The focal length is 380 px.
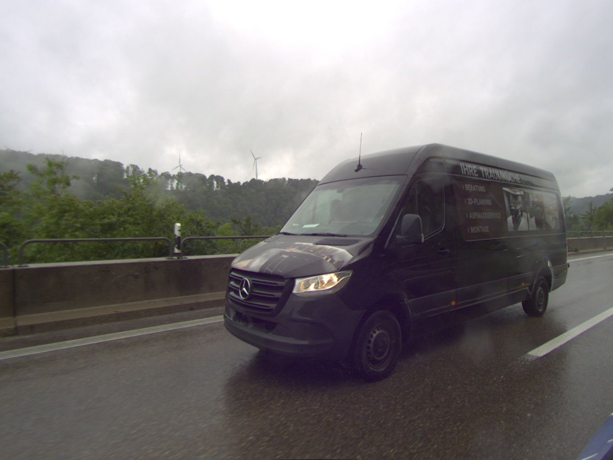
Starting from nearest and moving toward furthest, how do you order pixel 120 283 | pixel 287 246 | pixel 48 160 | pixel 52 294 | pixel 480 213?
pixel 287 246
pixel 480 213
pixel 52 294
pixel 120 283
pixel 48 160

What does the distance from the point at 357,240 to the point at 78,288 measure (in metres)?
4.90

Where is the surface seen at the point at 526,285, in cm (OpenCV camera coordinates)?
(349, 84, 591)

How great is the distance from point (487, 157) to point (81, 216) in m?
11.8

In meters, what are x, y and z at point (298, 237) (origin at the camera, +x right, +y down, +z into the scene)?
(-0.09, 0.09, 4.58)

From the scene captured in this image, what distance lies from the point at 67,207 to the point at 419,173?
1100 centimetres

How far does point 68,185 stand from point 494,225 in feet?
65.2

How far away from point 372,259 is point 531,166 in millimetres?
4608

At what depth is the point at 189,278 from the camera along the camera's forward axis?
7465 mm

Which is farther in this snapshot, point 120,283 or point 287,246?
point 120,283

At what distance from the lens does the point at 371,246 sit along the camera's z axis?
3.82m

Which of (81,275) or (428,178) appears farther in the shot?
(81,275)

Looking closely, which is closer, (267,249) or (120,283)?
(267,249)

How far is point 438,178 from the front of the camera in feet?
15.0

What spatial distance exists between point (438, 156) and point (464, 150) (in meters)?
0.69

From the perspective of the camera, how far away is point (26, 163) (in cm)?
1791

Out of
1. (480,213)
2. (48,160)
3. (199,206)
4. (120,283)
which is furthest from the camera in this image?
(48,160)

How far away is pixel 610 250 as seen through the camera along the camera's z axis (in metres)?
23.1

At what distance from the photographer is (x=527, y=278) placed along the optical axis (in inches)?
231

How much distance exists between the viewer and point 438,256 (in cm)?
427

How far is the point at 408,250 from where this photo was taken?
399cm

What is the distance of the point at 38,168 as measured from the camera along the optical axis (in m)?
18.1

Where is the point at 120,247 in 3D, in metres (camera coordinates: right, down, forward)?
(-5.51, 0.48, 11.46)
